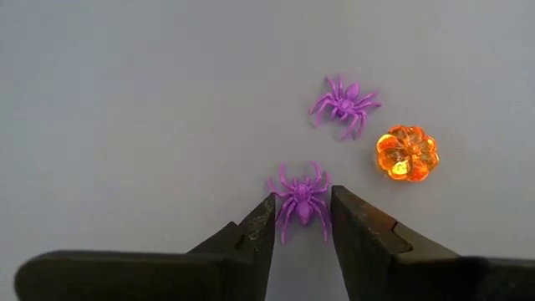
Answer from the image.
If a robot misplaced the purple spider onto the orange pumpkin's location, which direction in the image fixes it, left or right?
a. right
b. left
b
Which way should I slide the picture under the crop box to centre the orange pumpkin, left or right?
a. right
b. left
b
